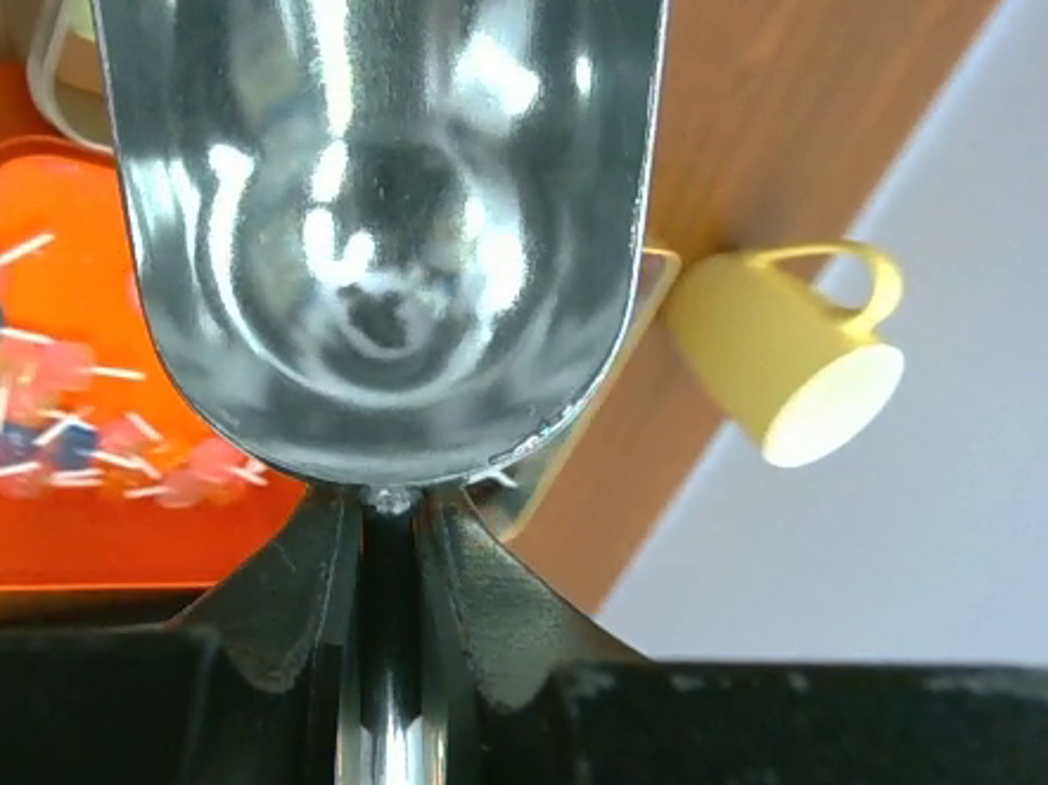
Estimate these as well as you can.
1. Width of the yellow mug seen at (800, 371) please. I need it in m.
Just about 0.108 m.
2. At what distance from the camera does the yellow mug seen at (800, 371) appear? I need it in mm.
Estimated at 449 mm.
